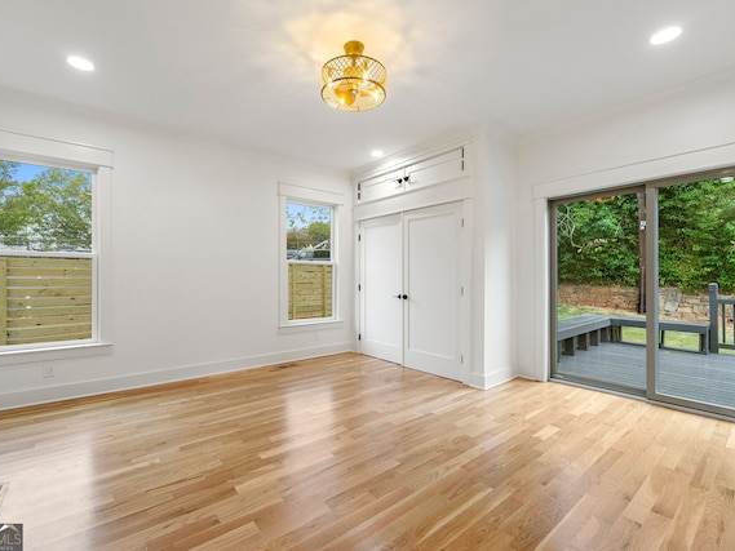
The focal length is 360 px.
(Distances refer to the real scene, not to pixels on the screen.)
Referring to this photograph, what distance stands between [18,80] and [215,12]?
2096mm

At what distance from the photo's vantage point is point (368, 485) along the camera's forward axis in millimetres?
2025

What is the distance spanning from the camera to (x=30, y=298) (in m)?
3.18

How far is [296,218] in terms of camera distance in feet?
16.6

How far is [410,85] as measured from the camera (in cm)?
306

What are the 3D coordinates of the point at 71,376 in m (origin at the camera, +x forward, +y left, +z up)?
(3.30, 2.82, -0.96)

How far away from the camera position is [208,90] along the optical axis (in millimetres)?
3085

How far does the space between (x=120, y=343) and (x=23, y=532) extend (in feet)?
7.38

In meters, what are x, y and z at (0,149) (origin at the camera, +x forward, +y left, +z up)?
(3.00, 3.21, 1.11)

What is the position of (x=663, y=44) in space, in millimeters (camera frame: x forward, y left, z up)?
(2587, -2063, 1617)

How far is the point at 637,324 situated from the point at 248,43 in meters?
4.20

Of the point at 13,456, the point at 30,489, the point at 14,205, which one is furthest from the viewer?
the point at 14,205

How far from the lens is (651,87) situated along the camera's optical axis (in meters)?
3.15

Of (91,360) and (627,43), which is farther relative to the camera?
(91,360)

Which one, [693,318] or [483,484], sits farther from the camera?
[693,318]

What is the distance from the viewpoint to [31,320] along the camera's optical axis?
3.18 metres

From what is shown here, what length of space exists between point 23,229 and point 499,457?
4407 millimetres

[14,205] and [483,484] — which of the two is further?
[14,205]

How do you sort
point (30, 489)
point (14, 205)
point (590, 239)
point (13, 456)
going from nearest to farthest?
point (30, 489), point (13, 456), point (14, 205), point (590, 239)

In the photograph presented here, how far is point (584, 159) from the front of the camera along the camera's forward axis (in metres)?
3.73

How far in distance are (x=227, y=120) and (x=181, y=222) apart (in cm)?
123

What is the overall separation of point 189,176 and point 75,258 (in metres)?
1.41

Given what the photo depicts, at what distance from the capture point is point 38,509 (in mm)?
1736
